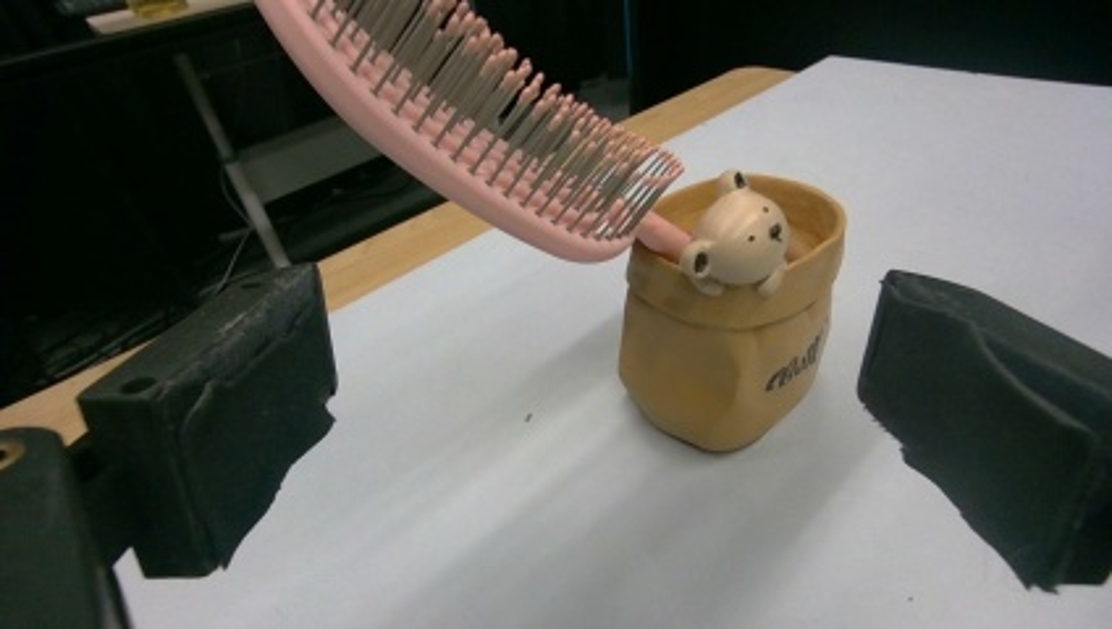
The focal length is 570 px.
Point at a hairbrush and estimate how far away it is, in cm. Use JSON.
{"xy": [418, 74], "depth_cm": 11.5}
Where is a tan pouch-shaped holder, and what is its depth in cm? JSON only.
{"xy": [719, 355], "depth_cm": 18.9}
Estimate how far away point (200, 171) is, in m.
1.370
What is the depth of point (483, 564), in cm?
19.6
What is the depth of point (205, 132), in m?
1.345
